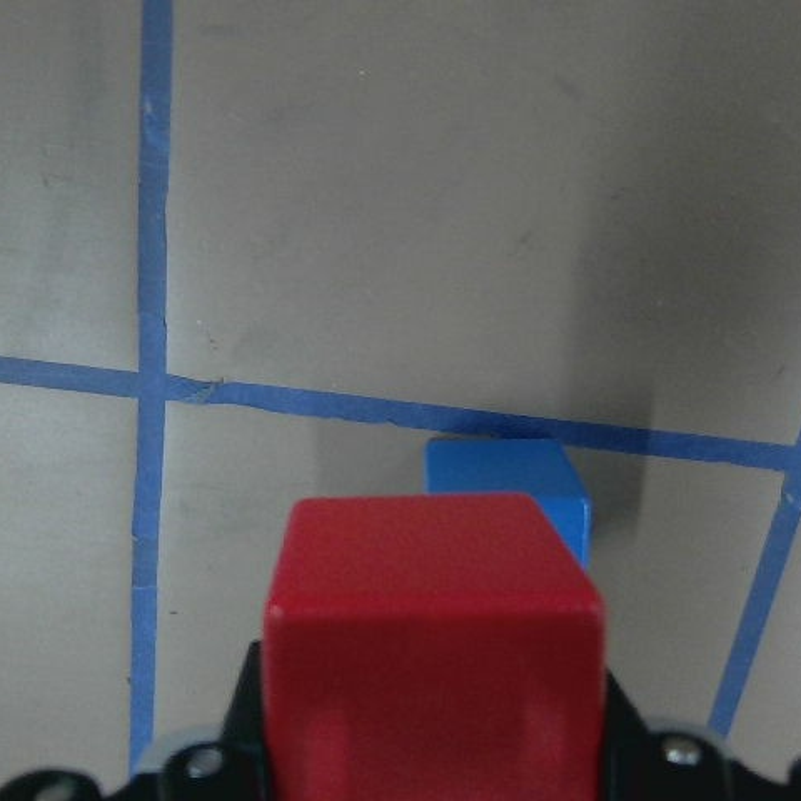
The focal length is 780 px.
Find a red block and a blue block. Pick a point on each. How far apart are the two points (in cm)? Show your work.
Red block: at (433, 666), depth ≈ 11.7 cm
Blue block: at (459, 466), depth ≈ 25.8 cm
Offset across the image ≈ 2.9 cm
Depth offset = 25.8 - 11.7 = 14.1 cm
Straight-line distance = sqrt(offset across the image^2 + depth offset^2) = sqrt(2.9^2 + 14.1^2) = 14.4 cm
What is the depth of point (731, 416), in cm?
27.4
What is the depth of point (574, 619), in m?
0.12
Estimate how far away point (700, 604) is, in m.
0.30
